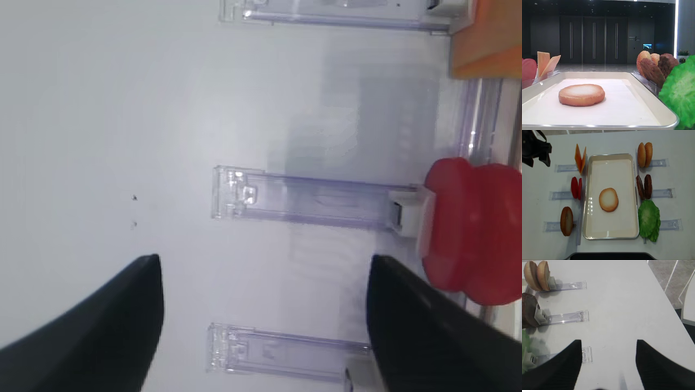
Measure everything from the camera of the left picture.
the tomato slice at [472, 237] distance from viewpoint - 210 millimeters
the point at [421, 375] depth - 84 millimeters
depth reading for the point at [218, 20] - 284 millimeters
the point at [295, 26] vs the point at [449, 195] farther - The point at [295, 26]
closer: the point at [278, 357] or the point at [436, 238] - The point at [436, 238]
the point at [276, 156] camera depth - 295 millimeters
point-to-point distance the tomato slice at [472, 237]–the point at [276, 156] - 139 millimeters
